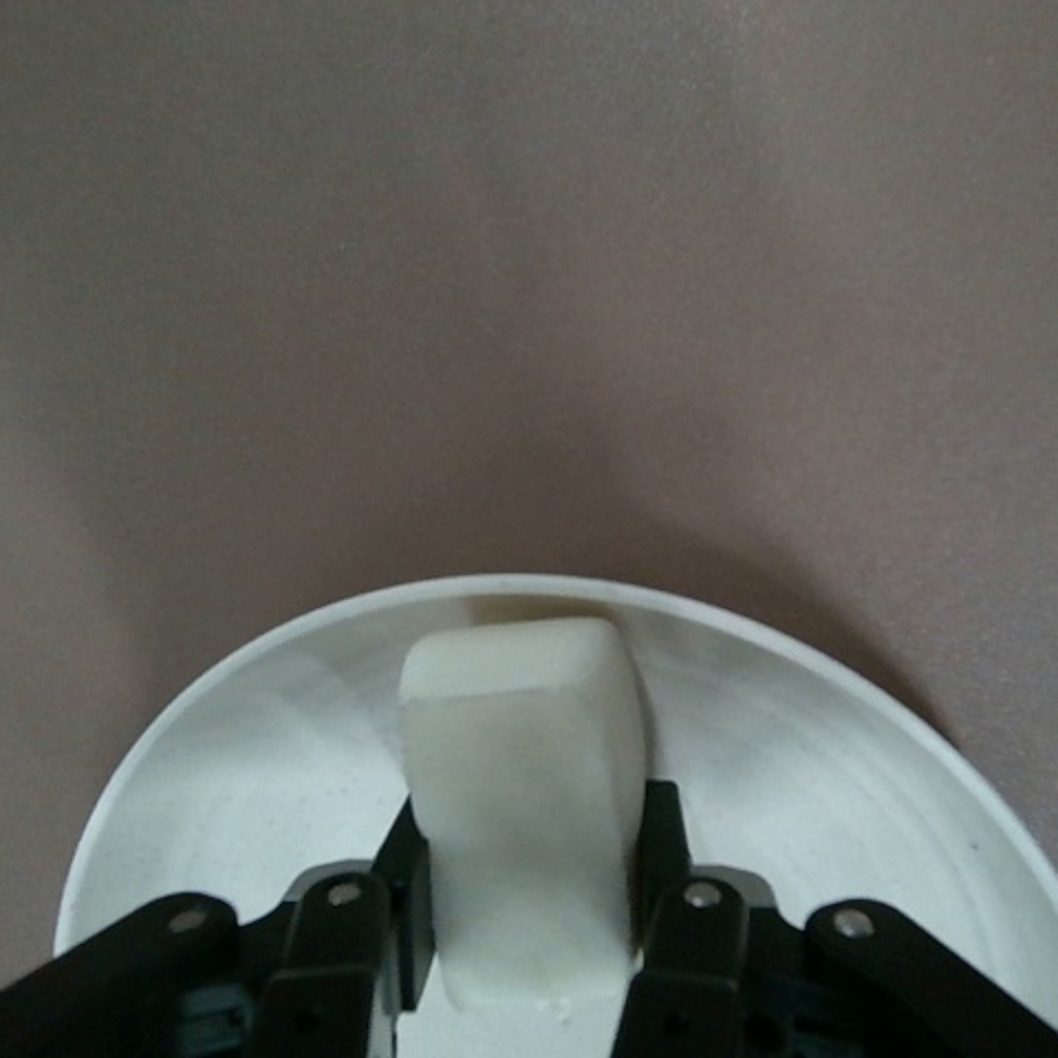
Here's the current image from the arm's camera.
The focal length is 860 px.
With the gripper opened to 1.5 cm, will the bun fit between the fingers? No.
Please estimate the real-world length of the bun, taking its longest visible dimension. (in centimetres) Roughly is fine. 6
